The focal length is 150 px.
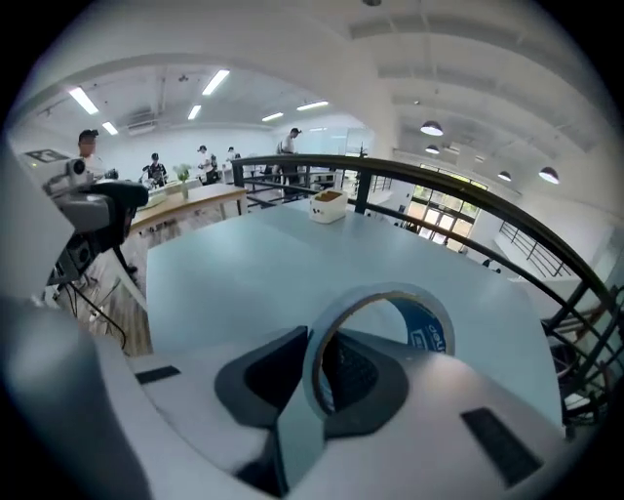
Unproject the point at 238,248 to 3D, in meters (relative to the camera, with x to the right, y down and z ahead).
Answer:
(-0.212, -0.013, 0.388)

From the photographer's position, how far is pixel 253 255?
1.205 feet

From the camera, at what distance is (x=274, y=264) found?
346 millimetres

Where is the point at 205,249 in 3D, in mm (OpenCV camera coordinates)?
(-313, -11, 370)

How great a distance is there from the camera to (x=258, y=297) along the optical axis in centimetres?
26.2

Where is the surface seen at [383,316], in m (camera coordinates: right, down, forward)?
(0.128, 0.116, 0.243)

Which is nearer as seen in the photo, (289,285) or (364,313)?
(364,313)

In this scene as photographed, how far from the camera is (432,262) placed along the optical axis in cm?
40.0

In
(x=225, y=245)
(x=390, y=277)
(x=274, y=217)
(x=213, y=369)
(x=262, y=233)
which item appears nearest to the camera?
(x=213, y=369)

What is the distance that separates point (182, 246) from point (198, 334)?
33.0cm

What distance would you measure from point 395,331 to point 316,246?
0.29 metres

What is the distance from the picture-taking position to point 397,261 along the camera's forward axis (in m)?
0.39

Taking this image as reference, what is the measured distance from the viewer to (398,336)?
210mm

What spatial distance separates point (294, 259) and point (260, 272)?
0.09 meters

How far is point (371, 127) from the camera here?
335.7cm

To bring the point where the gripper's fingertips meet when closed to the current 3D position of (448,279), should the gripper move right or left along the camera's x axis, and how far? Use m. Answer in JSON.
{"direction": "right", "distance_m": 0.393}

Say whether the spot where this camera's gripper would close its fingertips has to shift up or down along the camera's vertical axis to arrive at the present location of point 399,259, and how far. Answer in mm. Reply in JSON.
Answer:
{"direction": "up", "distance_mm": 35}

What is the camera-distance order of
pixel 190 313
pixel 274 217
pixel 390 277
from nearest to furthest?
pixel 190 313
pixel 390 277
pixel 274 217

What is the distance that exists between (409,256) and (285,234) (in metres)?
0.40

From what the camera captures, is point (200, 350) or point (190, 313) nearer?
point (200, 350)

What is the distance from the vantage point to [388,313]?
24.8cm

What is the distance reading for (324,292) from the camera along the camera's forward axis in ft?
0.94

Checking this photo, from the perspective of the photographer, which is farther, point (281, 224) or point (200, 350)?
point (281, 224)

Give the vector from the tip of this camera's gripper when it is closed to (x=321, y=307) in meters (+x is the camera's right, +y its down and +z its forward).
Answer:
(0.021, 0.044, 0.150)

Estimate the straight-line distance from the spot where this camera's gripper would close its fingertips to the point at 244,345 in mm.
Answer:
150

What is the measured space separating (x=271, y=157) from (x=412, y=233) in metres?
1.11

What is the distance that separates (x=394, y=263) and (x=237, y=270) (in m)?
0.41
